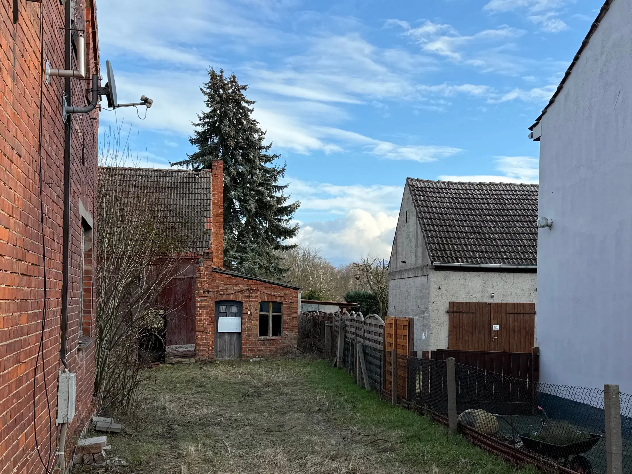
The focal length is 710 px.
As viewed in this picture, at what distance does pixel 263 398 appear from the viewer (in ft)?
44.0

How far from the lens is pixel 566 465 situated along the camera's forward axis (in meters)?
6.79

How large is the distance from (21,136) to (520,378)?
8.64 m

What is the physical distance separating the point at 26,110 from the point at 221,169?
65.7 feet

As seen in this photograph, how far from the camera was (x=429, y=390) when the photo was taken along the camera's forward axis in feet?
35.0

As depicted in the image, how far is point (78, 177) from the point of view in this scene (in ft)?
25.0

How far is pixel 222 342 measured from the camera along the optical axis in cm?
2158

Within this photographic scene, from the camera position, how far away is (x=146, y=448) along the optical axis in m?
8.50

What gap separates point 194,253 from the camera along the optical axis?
2163cm

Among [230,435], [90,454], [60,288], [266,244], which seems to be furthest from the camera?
[266,244]

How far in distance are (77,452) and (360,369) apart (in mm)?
8559

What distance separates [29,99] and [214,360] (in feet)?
55.4

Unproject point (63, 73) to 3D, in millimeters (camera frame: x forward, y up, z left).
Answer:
(5780, 1266, 1973)

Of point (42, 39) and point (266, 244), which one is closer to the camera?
point (42, 39)

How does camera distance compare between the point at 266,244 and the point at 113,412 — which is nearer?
the point at 113,412

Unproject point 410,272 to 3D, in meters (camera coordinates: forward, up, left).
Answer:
(20.33, -1.05, -2.75)

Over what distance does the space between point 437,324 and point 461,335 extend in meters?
0.88

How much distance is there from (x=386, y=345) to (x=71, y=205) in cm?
777

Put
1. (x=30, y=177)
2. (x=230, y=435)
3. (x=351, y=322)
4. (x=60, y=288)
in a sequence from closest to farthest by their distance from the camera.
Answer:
(x=30, y=177)
(x=60, y=288)
(x=230, y=435)
(x=351, y=322)

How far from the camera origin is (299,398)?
1338 centimetres

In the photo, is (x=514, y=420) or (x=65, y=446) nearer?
(x=65, y=446)

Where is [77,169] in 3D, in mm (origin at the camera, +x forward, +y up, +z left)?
(7441, 672, 2439)

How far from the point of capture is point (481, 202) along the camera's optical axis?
66.9 ft
